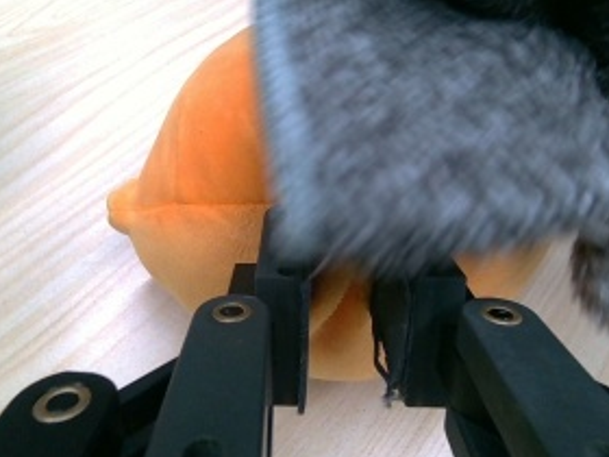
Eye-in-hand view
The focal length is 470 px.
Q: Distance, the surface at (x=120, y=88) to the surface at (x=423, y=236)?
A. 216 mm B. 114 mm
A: A.
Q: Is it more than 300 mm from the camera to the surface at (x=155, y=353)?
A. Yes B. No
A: B.
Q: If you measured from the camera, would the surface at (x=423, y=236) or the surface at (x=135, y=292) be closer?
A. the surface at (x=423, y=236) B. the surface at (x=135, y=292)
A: A.
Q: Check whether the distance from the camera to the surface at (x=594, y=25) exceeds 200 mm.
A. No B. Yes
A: A.
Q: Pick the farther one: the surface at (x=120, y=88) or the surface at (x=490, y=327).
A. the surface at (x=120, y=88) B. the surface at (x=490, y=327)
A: A.
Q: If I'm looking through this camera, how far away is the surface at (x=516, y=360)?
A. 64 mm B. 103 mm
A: A.
